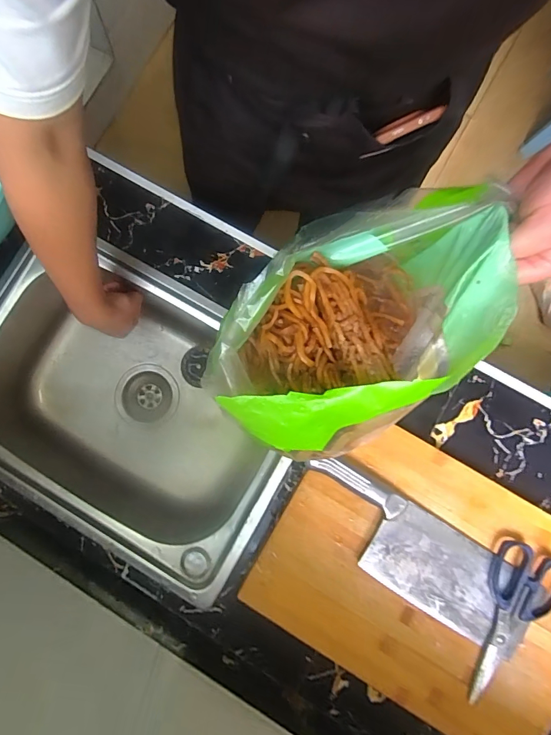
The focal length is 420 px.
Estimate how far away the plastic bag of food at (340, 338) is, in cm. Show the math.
Edges: (207, 392), (510, 206)
True size ≈ 31.8 cm
Size in the image = √((510 - 207)² + (392 - 206)²) = 356 px
Depth = focal length · true size / size in the image = 420 · 31.8 / 356 = 37.5 cm
